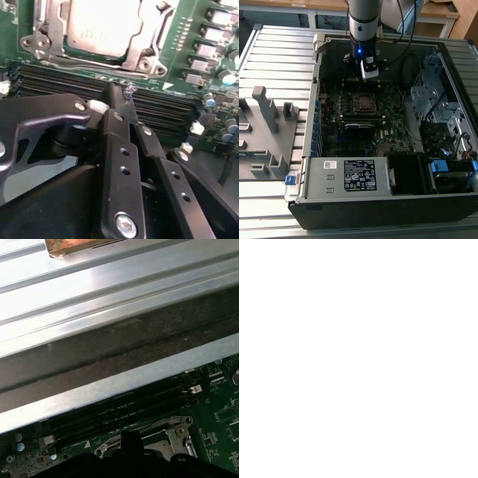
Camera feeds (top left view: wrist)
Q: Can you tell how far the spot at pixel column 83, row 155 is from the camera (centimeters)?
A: about 11.1 cm
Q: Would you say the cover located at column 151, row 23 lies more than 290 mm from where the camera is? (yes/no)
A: no
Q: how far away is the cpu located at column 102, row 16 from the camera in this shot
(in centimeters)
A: about 15.3 cm
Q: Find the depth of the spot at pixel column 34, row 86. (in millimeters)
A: about 187 mm
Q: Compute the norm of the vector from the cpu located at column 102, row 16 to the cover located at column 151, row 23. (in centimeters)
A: about 3.0 cm
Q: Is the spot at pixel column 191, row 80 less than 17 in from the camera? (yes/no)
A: yes
